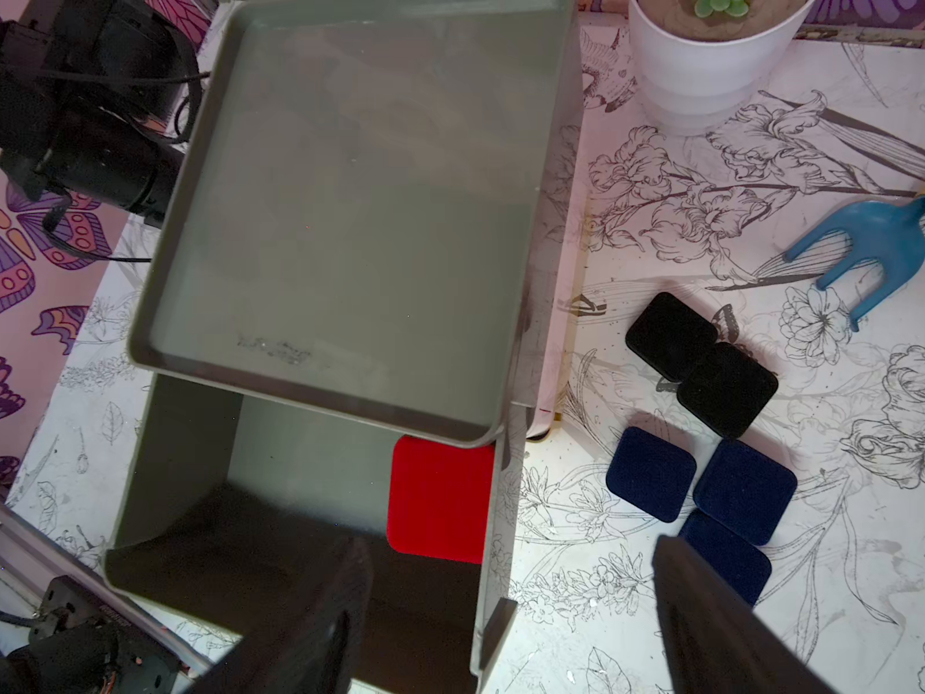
How big is the sideways gap from the hand to the blue garden fork at (x=883, y=227), and which way?
Options: 0.293 m to the left | 0.293 m to the right
-> 0.293 m to the right
camera view, up or down, to get the fingers pointed at the blue garden fork at (x=883, y=227)
Options: up | down
-> up
How far forward must the end effector still travel before its fingertips come level with the blue garden fork at (x=883, y=227)?
Options: 0.544 m | 0.252 m
-> 0.252 m
